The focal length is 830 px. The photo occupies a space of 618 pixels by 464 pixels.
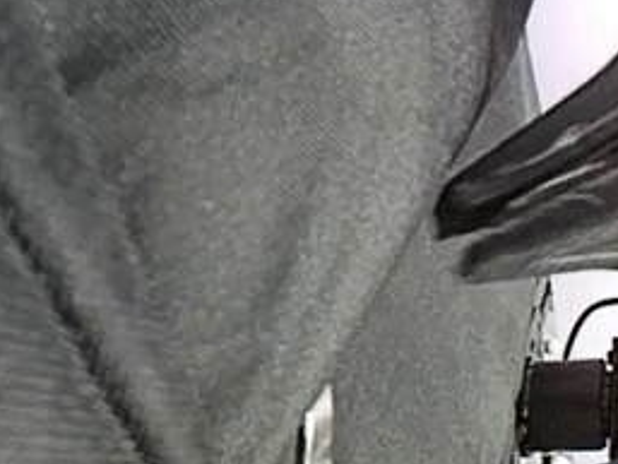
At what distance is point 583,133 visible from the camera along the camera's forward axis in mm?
128

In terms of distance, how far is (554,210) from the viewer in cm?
13.1

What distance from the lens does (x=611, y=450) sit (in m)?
0.498

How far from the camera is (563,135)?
0.129 meters

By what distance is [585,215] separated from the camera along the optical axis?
0.129 meters

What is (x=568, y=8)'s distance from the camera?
0.663 metres

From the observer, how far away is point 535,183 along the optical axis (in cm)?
13.2

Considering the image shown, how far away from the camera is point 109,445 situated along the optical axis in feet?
0.226
